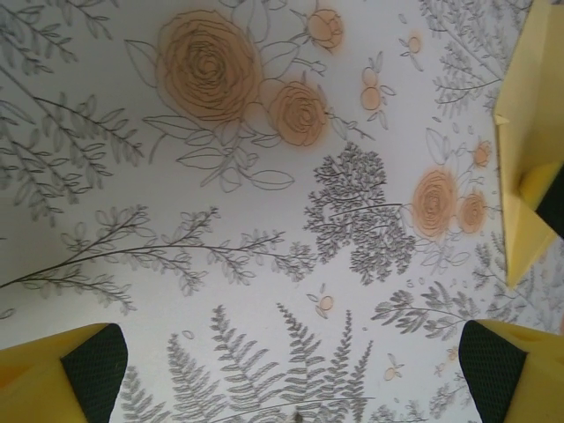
quick q: the point at (366, 205) under 250 millimetres from the cam? Reply YES or NO. YES
Determine whether the floral table at (264, 264) is located at a distance greater than 70 millimetres from the camera. Reply YES or NO. YES
Estimate the distance between the camera and the paper plane at (529, 115). Tell me briefly. Approximately 243 millimetres.
How far are the point at (25, 29) and the paper plane at (529, 115) from each other? Tell me briefly. Roughly 288 millimetres in a straight line.
The point at (270, 125) and the point at (328, 232): which one is nearer to the camera? Tell me briefly. The point at (270, 125) is in front.
Say which is more distant from the camera: the point at (459, 298) or the point at (25, 29). Tell me briefly. The point at (459, 298) is the more distant one.
